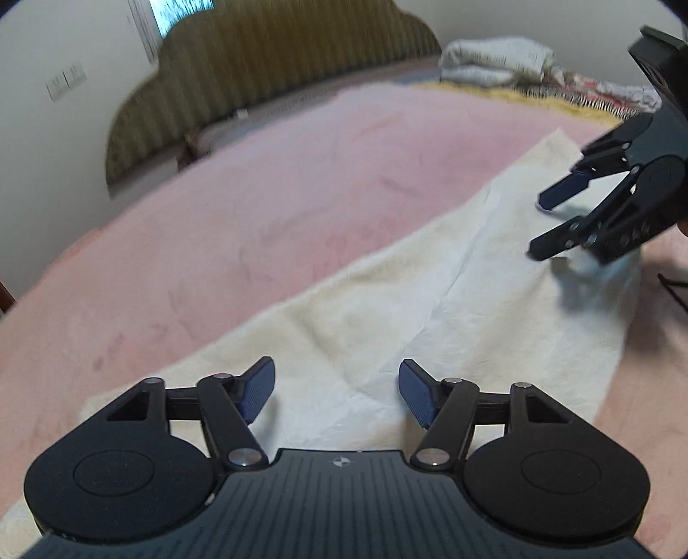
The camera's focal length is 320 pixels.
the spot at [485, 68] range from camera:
72.0 cm.
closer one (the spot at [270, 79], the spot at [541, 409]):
The spot at [541, 409].
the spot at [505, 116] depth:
43.3 cm.
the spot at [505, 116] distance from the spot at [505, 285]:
41.3 cm.
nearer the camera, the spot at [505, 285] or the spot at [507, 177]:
The spot at [505, 285].
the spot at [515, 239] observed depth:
21.7 cm.
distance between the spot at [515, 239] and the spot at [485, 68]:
85.3 cm.
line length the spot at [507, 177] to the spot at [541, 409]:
27.3 cm.
